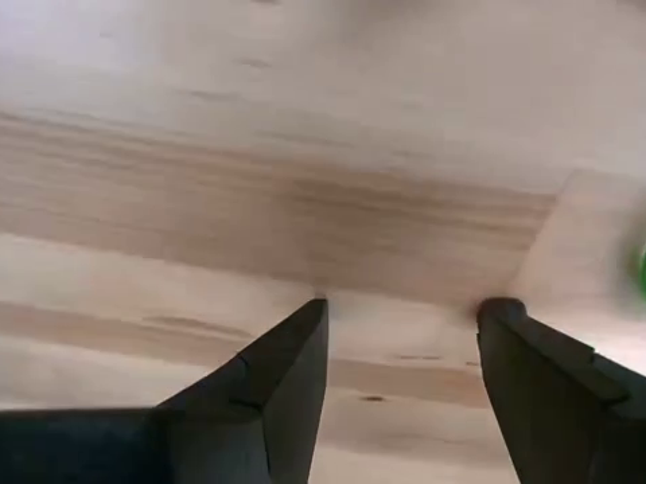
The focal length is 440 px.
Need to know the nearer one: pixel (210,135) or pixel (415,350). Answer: Pixel (210,135)
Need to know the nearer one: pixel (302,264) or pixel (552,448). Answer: Pixel (552,448)
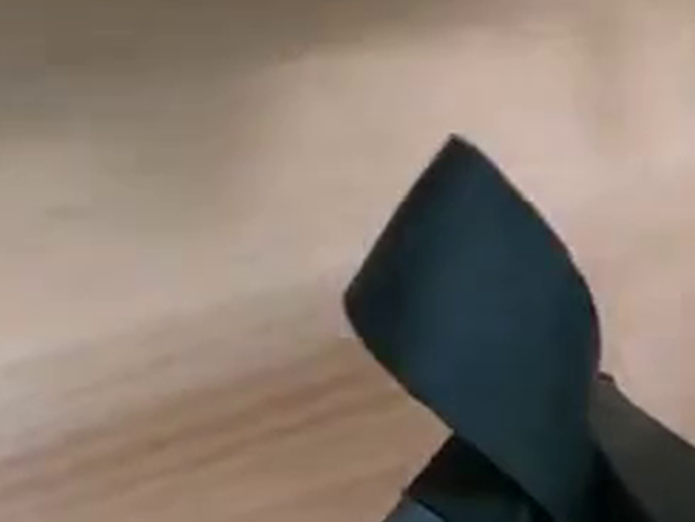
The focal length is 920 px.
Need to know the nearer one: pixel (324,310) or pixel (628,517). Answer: Pixel (628,517)
